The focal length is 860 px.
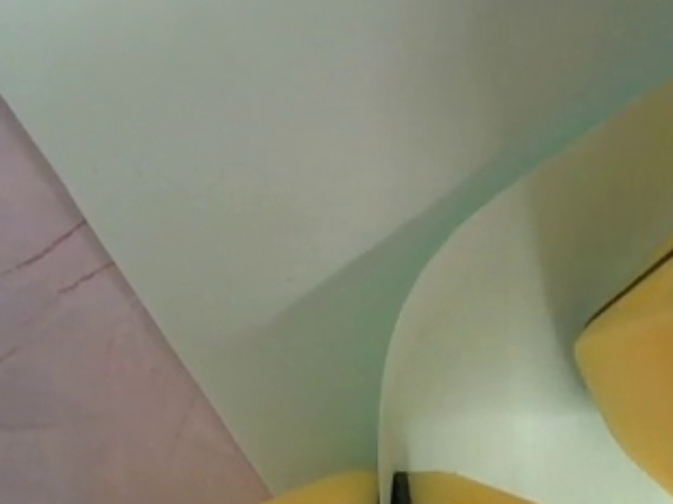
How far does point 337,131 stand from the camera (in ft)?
0.290

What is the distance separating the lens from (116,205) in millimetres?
83

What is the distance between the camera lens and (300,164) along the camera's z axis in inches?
3.46

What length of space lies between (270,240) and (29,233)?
0.023 meters

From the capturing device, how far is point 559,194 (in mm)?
96

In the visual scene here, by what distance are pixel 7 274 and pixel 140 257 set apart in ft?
0.040

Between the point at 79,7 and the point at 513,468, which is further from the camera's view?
the point at 513,468

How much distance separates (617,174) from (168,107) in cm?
5.2

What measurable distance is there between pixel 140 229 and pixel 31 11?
0.022m

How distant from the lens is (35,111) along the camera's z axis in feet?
0.262

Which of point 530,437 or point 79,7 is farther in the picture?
point 530,437

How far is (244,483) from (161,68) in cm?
4.4

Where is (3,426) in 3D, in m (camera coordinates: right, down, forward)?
(-0.031, 0.016, 0.084)

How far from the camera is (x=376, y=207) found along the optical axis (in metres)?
0.091

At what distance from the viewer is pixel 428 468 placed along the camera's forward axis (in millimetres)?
98

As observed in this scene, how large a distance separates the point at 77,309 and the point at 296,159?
0.085 feet

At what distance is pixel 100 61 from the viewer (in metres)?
0.081

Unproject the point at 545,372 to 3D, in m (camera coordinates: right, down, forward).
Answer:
(0.025, 0.014, 0.099)

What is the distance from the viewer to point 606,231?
3.90 inches

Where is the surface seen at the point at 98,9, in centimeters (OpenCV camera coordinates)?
(-2.2, -2.3, 8.0)
